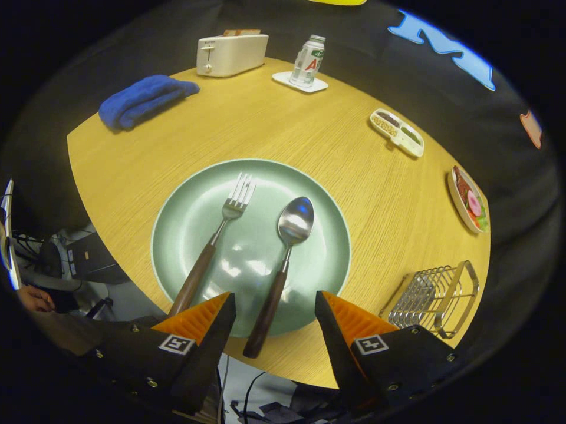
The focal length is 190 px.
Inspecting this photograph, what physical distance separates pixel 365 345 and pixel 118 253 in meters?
0.255

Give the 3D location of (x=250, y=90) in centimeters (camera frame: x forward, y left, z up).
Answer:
(36.7, 7.4, 33.0)

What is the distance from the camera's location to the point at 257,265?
0.188 metres

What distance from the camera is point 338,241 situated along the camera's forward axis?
0.687 feet

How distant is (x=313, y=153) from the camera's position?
0.956ft

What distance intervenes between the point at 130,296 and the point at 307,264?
3.549 ft

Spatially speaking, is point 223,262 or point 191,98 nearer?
point 223,262

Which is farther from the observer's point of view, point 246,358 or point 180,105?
point 180,105

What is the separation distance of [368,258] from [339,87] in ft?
1.976

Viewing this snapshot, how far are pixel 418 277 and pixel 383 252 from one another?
6.7 centimetres

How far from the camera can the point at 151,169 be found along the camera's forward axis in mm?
225

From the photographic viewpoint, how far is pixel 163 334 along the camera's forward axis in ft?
0.206

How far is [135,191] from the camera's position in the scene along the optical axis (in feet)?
0.671

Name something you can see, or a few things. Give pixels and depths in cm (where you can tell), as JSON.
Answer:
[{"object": "fork", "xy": [217, 235], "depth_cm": 17.9}, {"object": "wire cutlery holder", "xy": [432, 297]}, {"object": "blue towel", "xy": [146, 100], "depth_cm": 22.9}, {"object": "round wooden table", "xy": [311, 135], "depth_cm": 31.4}, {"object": "pale green plate", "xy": [181, 235], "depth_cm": 18.3}, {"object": "bottle", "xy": [308, 60]}]

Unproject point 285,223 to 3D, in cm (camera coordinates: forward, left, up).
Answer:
(20.8, -0.3, -1.4)

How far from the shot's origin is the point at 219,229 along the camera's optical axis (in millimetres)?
186

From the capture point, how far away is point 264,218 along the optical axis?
216 millimetres

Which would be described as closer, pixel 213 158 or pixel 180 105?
pixel 213 158
